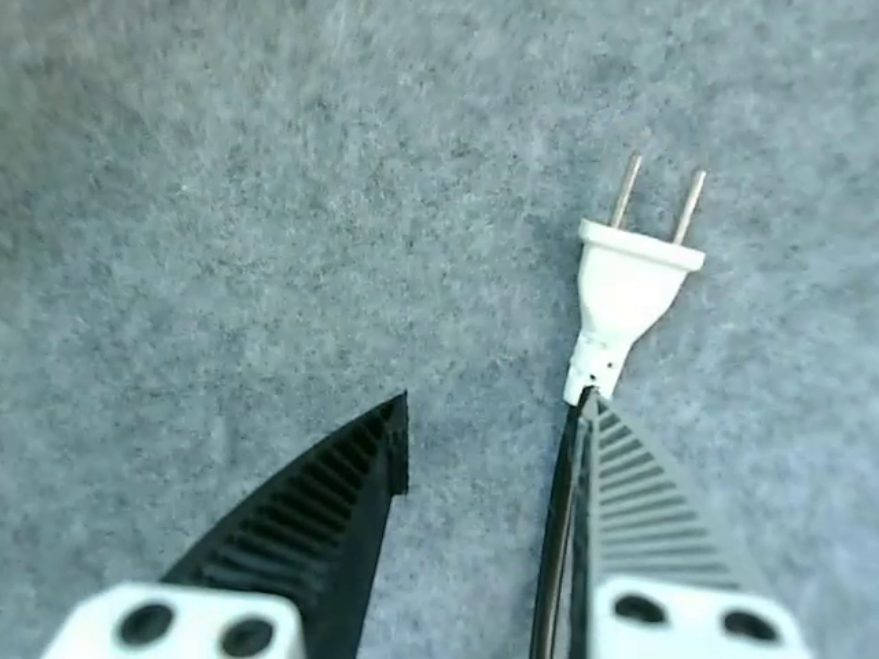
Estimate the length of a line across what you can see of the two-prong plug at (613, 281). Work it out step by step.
Actual span ≈ 2.0 cm
Opposite edges: (576, 278), (680, 288)
Apparent span = sqrt((680 - 576)^2 + (288 - 278)^2) = 104 px
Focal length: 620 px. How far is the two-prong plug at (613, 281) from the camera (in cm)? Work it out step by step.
Depth = focal length * actual span / apparent span = 620 * 2.0 / 104 = 11.9 cm
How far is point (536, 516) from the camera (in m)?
0.139
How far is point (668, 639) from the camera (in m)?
0.070
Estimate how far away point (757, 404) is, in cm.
12.9
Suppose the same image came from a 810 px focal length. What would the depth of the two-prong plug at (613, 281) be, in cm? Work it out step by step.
Depth = focal length * actual span / apparent span = 810 * 2.0 / 104 = 15.6 cm
